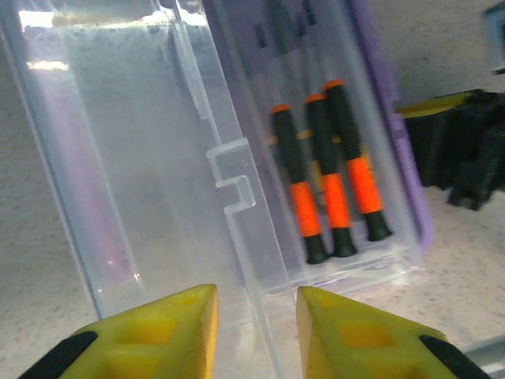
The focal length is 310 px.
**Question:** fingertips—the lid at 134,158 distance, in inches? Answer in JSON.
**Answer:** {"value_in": 9.6}

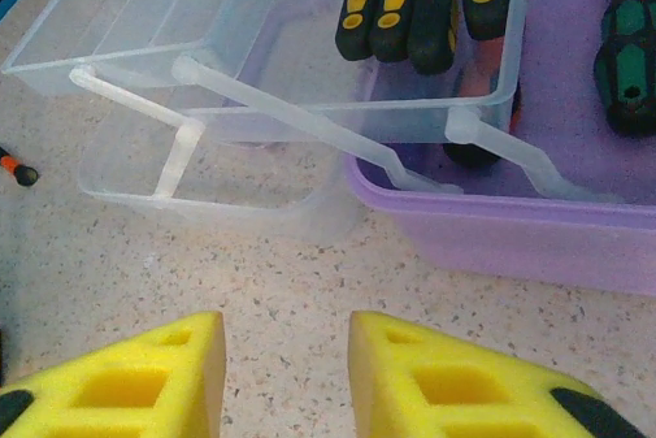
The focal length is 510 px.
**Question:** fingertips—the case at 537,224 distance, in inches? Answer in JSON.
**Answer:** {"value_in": 3.6}

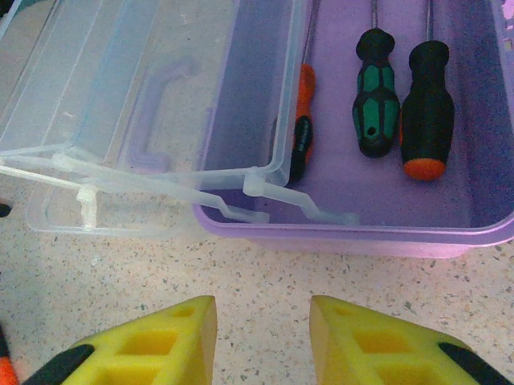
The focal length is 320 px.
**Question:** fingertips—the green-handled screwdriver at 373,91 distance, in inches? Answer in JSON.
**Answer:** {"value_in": 6.6}

